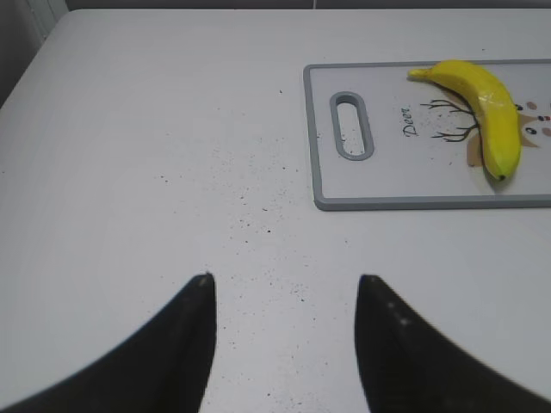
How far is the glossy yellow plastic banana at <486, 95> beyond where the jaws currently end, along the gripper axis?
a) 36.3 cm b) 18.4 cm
a
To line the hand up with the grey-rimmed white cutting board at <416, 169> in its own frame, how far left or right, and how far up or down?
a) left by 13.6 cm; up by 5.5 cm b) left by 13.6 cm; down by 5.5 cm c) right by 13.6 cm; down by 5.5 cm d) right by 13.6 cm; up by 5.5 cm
c
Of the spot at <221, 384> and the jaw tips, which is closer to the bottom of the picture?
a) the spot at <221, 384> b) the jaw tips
a
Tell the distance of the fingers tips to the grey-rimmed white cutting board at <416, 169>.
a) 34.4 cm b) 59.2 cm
a
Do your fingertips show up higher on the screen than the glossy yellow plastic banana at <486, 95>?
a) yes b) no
b
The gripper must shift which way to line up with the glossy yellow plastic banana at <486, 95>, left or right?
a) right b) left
a
